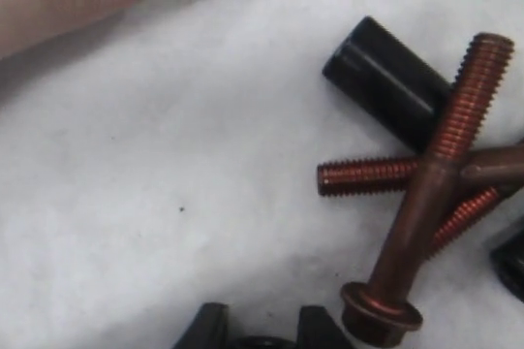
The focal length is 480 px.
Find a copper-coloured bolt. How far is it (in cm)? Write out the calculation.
Pixel: (379, 315)
Endpoints: (369, 343), (465, 57)
Apparent span = √((465 − 369)² + (343 − 57)²) = 302 px
Actual span ≈ 6.7 cm
Distance = focal length × actual span ÷ apparent span = 480 × 6.7 ÷ 302 = 10.6 cm
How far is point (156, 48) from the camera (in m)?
0.121
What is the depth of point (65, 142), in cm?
11.9
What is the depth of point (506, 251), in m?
0.118
